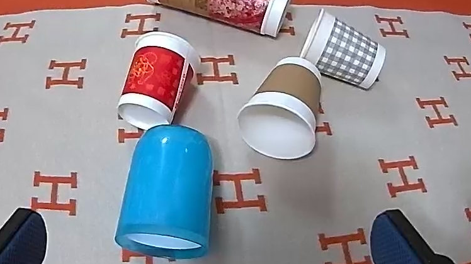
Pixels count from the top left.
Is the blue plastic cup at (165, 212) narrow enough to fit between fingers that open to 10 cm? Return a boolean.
true
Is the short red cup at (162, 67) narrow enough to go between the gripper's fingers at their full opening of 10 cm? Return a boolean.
true
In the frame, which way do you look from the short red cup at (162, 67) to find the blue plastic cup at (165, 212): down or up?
down
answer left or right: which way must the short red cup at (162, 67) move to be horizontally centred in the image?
right
